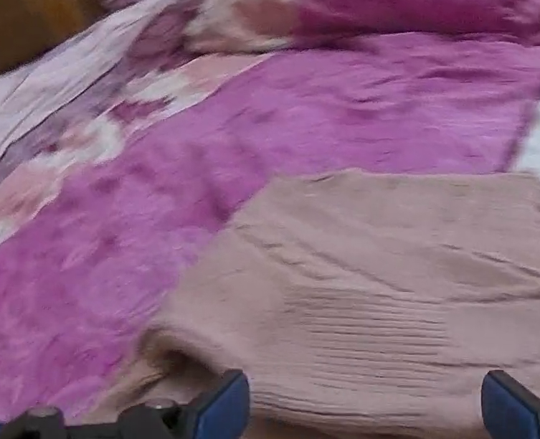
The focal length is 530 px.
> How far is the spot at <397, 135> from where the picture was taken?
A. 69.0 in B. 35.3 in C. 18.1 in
C
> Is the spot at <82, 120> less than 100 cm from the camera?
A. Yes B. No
A
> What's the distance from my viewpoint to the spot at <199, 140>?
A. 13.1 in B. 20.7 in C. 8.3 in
B
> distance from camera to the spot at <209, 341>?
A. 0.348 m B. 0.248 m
B
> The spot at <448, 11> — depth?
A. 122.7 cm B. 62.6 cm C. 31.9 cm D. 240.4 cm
B
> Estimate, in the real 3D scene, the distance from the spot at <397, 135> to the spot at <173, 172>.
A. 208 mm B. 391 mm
A
